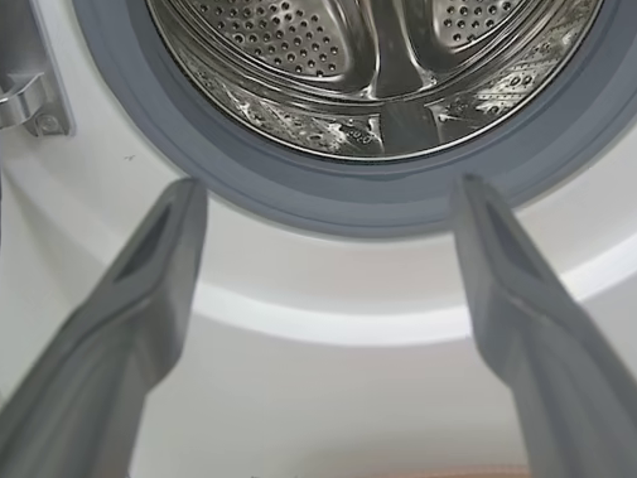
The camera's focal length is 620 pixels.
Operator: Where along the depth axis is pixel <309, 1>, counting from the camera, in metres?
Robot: Estimated at 0.721 metres.
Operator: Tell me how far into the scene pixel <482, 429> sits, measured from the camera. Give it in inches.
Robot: About 20.7 inches.
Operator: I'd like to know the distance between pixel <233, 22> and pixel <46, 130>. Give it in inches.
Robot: Somewhere around 16.4 inches.
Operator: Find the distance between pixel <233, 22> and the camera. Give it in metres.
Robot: The camera is 0.740 metres from pixel <233, 22>.
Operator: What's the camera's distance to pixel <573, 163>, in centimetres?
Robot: It's roughly 38.3 centimetres from the lens.
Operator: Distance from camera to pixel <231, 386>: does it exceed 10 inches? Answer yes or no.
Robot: Yes.
